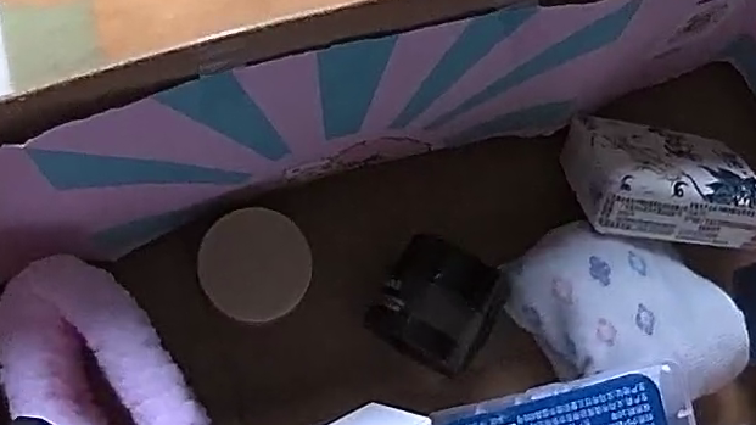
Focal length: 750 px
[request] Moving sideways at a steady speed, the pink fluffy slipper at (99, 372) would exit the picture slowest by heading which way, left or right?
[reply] Right
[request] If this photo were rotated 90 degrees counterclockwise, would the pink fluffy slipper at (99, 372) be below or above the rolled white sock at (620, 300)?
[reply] Below
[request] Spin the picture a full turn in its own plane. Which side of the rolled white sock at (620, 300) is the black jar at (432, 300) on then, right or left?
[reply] Left
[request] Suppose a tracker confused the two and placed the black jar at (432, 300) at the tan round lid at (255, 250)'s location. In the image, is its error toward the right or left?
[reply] Left
